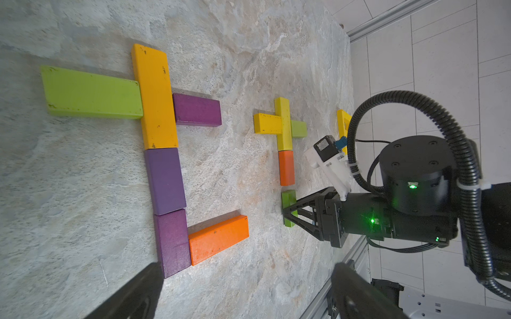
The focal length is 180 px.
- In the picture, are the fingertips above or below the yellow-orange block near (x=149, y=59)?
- below
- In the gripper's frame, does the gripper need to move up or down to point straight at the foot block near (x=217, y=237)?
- down
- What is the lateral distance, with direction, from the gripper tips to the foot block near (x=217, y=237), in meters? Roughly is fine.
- left: 0.04 m
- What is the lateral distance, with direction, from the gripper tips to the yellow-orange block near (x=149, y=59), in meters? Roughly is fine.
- left: 0.09 m
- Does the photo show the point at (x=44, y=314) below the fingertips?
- yes
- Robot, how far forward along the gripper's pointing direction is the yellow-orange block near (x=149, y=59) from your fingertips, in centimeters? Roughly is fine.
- approximately 13 cm
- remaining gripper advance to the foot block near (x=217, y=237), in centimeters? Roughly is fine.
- approximately 9 cm
